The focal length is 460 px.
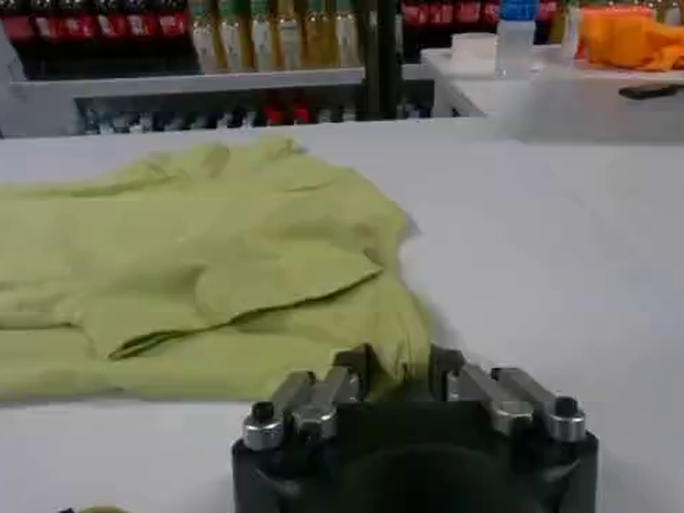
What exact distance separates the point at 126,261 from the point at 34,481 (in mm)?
153

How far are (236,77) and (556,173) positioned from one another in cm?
100.4

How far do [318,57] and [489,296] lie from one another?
3.677 feet

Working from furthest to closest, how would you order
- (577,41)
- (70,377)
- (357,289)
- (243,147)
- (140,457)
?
(577,41) > (243,147) > (357,289) > (70,377) > (140,457)

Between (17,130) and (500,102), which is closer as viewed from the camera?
(500,102)

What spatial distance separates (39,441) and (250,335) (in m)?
0.100

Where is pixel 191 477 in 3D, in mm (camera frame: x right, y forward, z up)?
(-60, 191, -89)

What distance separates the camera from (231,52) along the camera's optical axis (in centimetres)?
122.7

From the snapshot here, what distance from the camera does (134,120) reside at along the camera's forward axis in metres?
1.397

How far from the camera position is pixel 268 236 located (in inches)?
13.17

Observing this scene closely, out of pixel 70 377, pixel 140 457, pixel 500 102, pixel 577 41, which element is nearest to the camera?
pixel 140 457

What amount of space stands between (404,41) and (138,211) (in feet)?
3.416

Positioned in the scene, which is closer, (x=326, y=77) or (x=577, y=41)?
(x=577, y=41)

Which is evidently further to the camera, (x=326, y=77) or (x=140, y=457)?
(x=326, y=77)

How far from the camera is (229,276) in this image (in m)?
0.294

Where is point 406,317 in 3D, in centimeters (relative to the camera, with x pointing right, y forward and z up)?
(3.4, 24.2, -3.2)

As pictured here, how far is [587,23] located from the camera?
852 millimetres

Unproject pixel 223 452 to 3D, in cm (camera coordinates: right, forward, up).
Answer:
(-5.0, 19.9, -8.3)

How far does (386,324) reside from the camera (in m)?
0.239

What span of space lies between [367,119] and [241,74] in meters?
0.343

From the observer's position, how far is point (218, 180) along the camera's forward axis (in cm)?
43.2

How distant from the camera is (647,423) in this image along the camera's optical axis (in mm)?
189

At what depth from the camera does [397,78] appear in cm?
116.5
